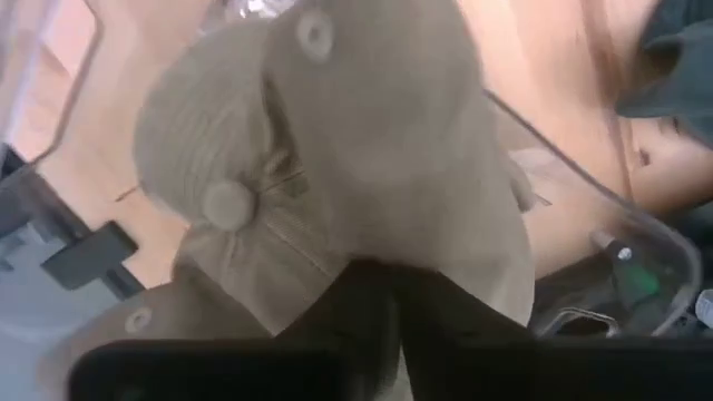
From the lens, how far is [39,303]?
24.5cm

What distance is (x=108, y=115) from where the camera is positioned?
20.2cm

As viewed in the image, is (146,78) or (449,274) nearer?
(449,274)

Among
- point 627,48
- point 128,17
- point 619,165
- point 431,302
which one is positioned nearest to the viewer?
point 431,302

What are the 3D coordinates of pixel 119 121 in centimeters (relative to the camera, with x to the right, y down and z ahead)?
(-13.3, -4.6, 20.4)

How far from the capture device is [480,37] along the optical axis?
20.2 centimetres

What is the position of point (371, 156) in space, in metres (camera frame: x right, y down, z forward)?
(0.004, -0.012, 0.091)

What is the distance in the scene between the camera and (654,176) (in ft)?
0.81

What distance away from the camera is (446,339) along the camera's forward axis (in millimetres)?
61

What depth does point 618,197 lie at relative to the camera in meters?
0.25

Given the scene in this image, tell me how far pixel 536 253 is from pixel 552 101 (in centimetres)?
11.0

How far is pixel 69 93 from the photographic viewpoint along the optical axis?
7.69 inches

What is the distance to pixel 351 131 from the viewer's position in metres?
0.09

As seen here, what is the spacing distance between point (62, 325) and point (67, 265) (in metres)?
0.06

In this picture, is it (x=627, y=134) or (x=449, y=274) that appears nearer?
(x=449, y=274)

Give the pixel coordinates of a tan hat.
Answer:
(333, 145)

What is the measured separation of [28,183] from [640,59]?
0.37m

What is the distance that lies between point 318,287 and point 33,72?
0.20 meters
